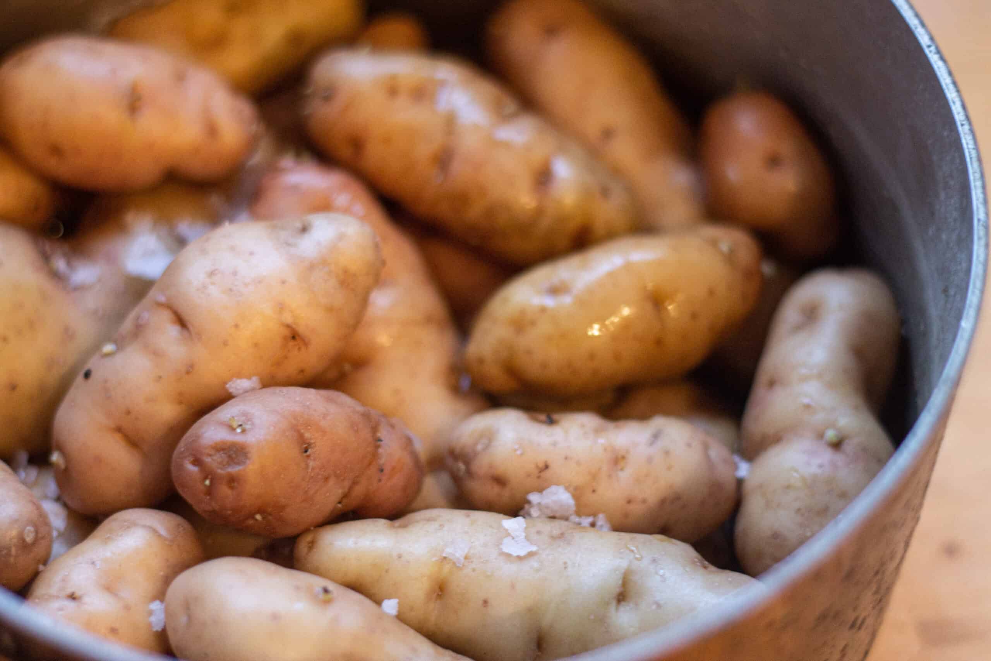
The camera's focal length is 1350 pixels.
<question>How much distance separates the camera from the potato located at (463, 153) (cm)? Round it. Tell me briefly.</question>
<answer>The potato located at (463, 153) appears at a camera distance of 30 cm.</answer>
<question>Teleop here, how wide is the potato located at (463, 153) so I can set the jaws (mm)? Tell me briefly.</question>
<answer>Side to side, the width of the potato located at (463, 153) is about 34 mm.</answer>
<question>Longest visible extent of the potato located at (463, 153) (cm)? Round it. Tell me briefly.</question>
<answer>The actual length of the potato located at (463, 153) is close to 8 cm.</answer>
